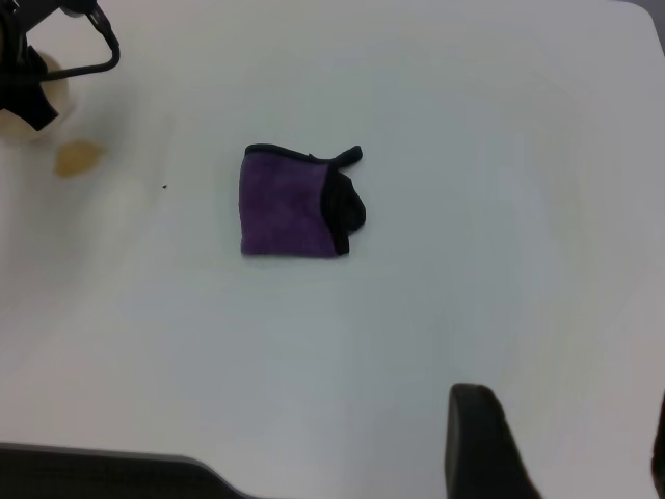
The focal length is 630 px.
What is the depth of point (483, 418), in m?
0.108
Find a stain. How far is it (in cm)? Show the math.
Pixel: (79, 159)
Endpoints: (56, 161), (104, 152)
Span in pixels = sqrt((104 - 56)^2 + (161 - 152)^2) = 49 px
Real span ≈ 4.4 cm
Depth = focal length * real span / span in pixels = 630 * 4.4 / 49 = 56.6 cm
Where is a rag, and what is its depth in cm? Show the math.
Pixel: (296, 202)
Endpoints: (239, 199), (361, 202)
Span in pixels = sqrt((361 - 239)^2 + (202 - 199)^2) = 122 px
Real span ≈ 11.1 cm
Depth = focal length * real span / span in pixels = 630 * 11.1 / 122 = 57.3 cm
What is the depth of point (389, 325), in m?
0.524
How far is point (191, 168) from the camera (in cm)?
60.4
